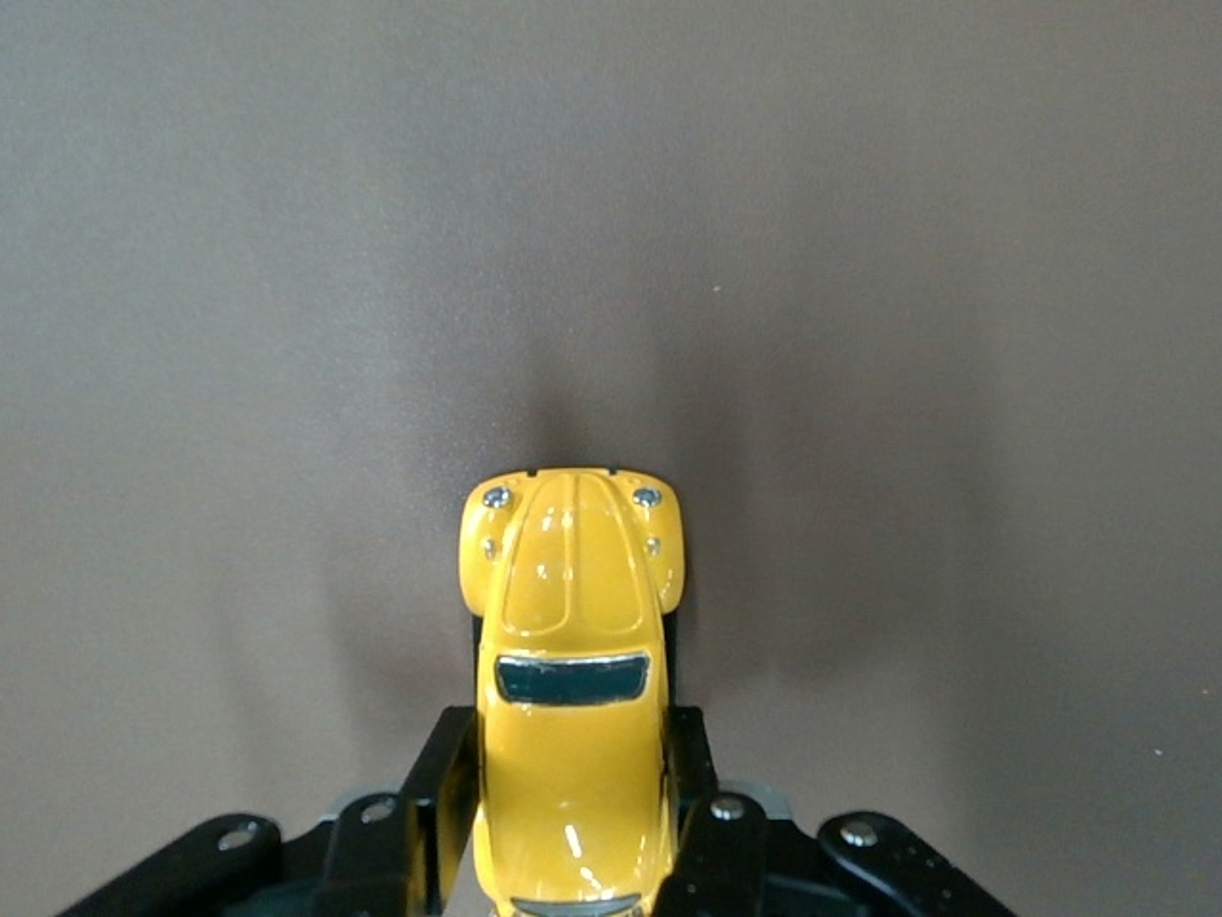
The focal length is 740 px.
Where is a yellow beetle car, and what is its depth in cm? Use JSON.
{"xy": [569, 553], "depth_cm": 14.5}
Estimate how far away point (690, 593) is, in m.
0.173
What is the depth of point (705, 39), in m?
0.160
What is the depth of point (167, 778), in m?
0.174
